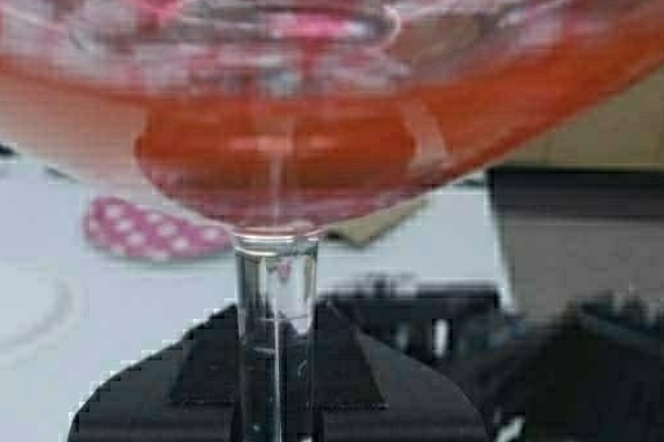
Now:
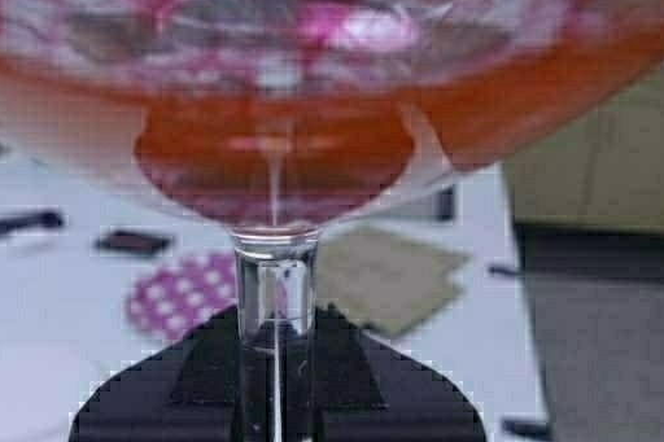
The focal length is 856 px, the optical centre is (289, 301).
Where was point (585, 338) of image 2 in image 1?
[553, 275]
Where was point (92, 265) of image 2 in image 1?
[48, 188]
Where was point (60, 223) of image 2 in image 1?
[8, 152]
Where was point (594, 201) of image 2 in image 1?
[559, 140]
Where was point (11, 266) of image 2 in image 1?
out of view
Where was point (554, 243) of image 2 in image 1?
[520, 183]
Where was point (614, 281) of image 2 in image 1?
[580, 219]
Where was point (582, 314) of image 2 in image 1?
[550, 251]
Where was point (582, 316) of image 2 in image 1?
[550, 253]
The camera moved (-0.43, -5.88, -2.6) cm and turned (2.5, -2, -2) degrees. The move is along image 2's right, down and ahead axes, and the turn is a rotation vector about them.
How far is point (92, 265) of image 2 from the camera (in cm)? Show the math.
Same point in image 1: (48, 188)
Lens distortion: small
With the camera's turn undone = (48, 188) rotated by (-2.5, 2, 2) degrees = (84, 219)
Parallax in y = 219 − 265 = -46 px
Pixels from centre = 219 − 301 = -82 px
Depth = (focal length × move down − pixels from centre × move ahead) ÷ parallax = (856 × (-5.88) − (-82) × (-2.6)) ÷ (-46) = (-5033.28 − 213.2) ÷ (-46) = -5246.48 ÷ (-46) = 114.1 cm
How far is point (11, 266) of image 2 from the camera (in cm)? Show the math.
Same point in image 1: out of view, so can't triangulate
Estimated depth ≈ 111.9 cm
